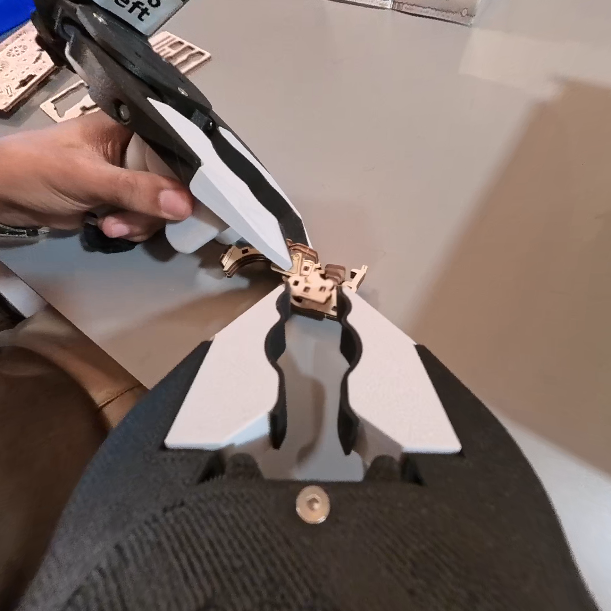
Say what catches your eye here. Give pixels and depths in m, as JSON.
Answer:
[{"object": "smooth grey table", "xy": [396, 122], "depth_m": 0.240}]

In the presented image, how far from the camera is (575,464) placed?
0.130 meters

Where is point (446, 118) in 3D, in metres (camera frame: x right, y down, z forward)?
(0.119, -0.158, 0.235)

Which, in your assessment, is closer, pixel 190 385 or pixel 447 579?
pixel 447 579

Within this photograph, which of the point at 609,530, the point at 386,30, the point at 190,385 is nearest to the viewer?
the point at 190,385

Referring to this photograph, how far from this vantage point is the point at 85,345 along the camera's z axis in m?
0.262

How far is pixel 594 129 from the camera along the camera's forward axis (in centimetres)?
21.1

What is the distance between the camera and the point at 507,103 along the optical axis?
233mm

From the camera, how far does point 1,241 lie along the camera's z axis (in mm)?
238

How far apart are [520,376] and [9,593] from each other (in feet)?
0.895

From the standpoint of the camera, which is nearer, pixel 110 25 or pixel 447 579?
pixel 447 579

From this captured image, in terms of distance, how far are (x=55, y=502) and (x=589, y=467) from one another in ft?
0.929

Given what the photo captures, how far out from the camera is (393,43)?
286 millimetres

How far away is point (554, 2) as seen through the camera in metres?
0.282

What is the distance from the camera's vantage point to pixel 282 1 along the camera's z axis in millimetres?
346

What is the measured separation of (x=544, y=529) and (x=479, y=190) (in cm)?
21.5

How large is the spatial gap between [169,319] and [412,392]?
6.58 inches

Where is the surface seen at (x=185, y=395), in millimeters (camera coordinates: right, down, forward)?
(-32, 24, 75)
